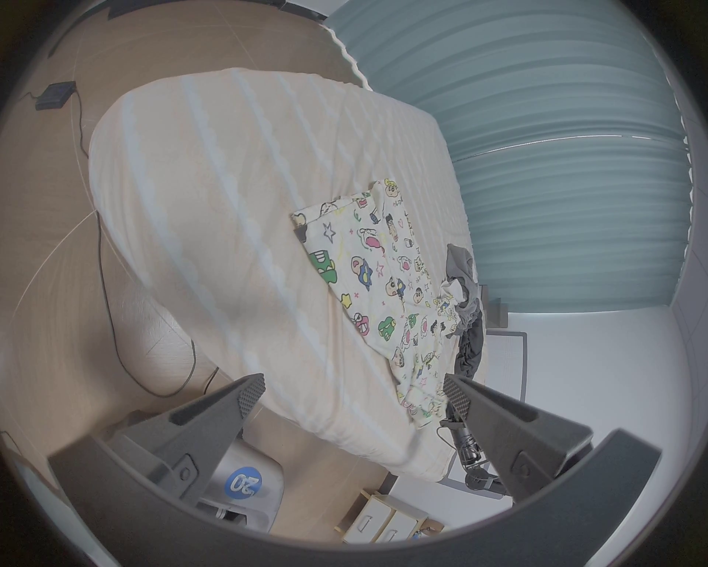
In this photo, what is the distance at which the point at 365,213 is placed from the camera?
0.303 m

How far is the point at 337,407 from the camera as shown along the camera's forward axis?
27.0 centimetres

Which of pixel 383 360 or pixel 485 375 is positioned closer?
pixel 383 360

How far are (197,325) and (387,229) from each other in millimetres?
355

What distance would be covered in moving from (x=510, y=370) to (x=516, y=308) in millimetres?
777

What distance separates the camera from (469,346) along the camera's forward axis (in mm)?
839

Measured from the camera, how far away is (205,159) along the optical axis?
0.461 feet

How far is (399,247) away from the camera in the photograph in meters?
0.420

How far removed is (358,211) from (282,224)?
0.426 feet

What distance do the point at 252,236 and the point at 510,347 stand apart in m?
2.135

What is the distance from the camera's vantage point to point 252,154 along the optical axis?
0.178 meters

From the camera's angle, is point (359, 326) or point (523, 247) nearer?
point (359, 326)

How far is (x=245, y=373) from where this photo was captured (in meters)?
0.193

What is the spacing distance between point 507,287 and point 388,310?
198.7cm

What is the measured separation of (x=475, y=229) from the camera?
4.831 ft

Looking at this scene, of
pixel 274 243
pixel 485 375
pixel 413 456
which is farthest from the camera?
pixel 485 375

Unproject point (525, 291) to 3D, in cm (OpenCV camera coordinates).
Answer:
(174.0, 8.4, 153.1)

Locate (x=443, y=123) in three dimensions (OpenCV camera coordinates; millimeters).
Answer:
(655, -1165, 1058)

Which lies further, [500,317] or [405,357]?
[500,317]

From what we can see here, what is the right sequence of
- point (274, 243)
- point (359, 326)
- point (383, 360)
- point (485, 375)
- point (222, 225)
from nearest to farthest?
point (222, 225) → point (274, 243) → point (359, 326) → point (383, 360) → point (485, 375)

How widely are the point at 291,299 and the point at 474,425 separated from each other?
203mm

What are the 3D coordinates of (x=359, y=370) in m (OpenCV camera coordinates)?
(0.009, 0.144, 0.300)

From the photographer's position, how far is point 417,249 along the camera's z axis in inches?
18.82
